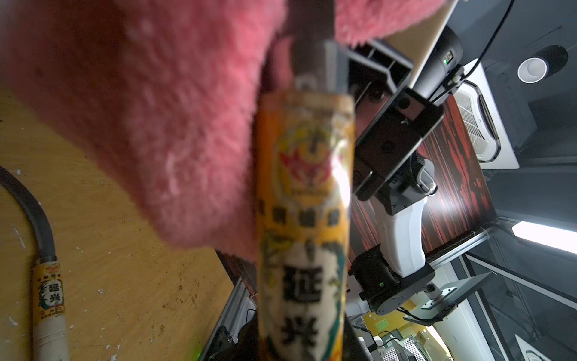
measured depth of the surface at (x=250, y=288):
70.0 centimetres.
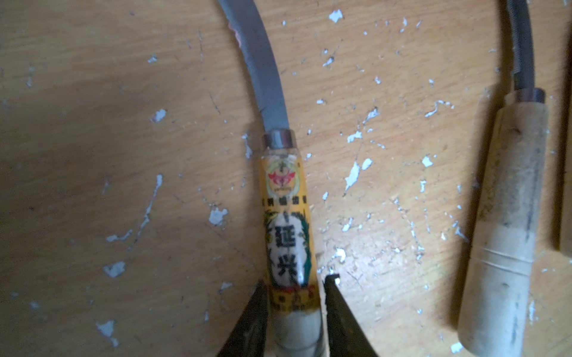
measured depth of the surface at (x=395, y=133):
11.2 centimetres.
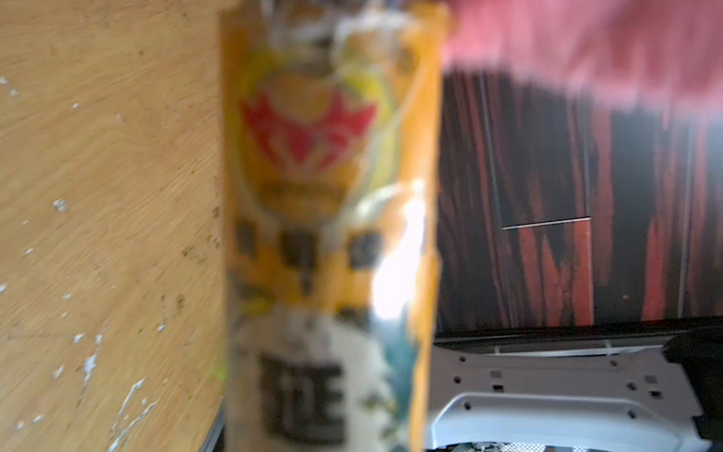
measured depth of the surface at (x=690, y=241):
62.3 centimetres.
